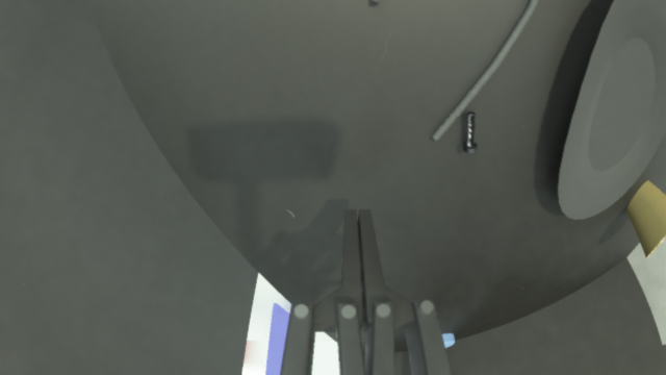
<question>What forward distance along the tool axis separates the fingertips from the bolt? In mm, please. Tell me briefly.</question>
<answer>Something like 20 millimetres.</answer>
<question>Please estimate the fingertips' distance from pixel (419, 163). In mm, please. Answer in a sentence.</question>
<answer>Pixel (419, 163) is 44 millimetres away.</answer>
<question>To grab the bolt, do I steer left or right? Answer in a sentence.</question>
<answer>The answer is right.</answer>
<question>What is the projected distance from the fingertips to pixel (286, 10) along the approach direction? In mm, please. Tell me briefly.</question>
<answer>25 millimetres from the fingertips.</answer>
<question>How long is a straight line from the fingertips to pixel (440, 18)? In mm, please. Tell me briefly.</question>
<answer>Estimated at 95 millimetres.</answer>
<question>sideways offset pixel (286, 10) vs gripper
In mm, please. Tell me briefly.</question>
<answer>29 millimetres to the left, roughly.</answer>
